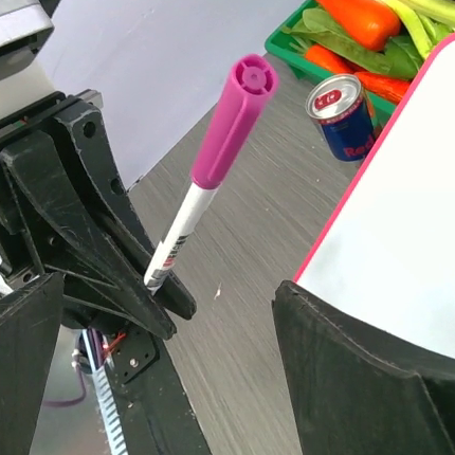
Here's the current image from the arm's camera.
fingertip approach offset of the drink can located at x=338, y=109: 24.3 cm
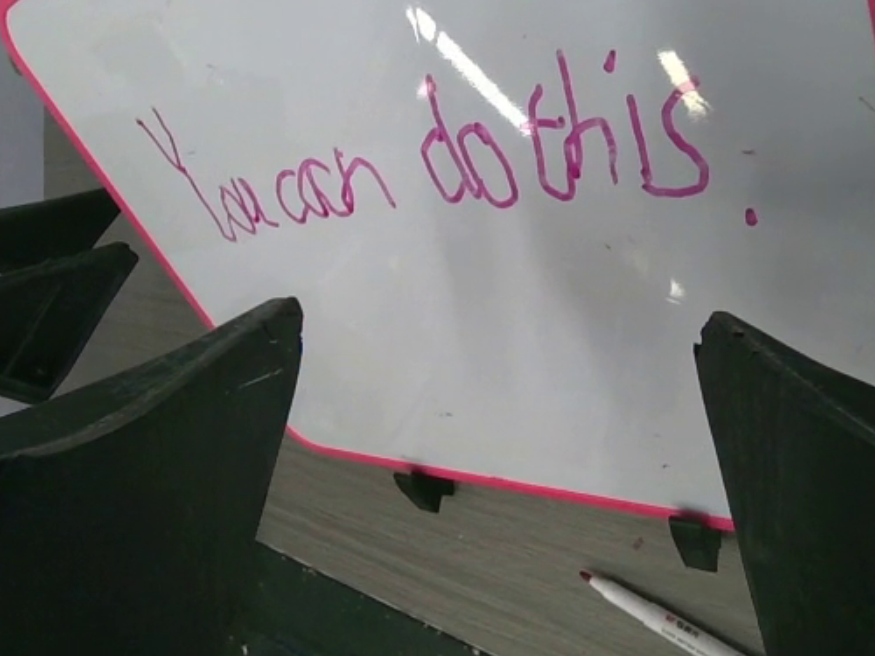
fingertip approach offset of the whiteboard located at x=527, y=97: 6.9 cm
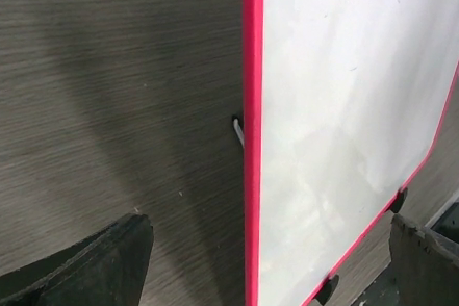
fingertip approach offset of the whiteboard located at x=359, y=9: 11.0 cm
